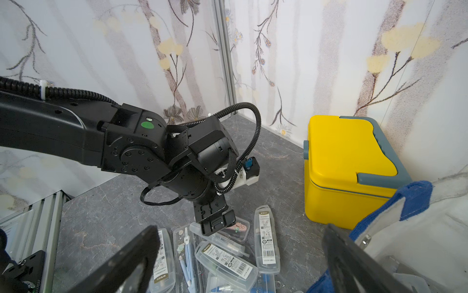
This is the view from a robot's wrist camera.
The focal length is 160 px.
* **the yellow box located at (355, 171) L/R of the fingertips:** right
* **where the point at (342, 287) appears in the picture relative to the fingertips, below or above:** below
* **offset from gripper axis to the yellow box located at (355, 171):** right: 21 centimeters / down: 9 centimeters
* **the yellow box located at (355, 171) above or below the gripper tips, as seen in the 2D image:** above
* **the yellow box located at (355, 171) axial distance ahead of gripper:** 19 centimeters
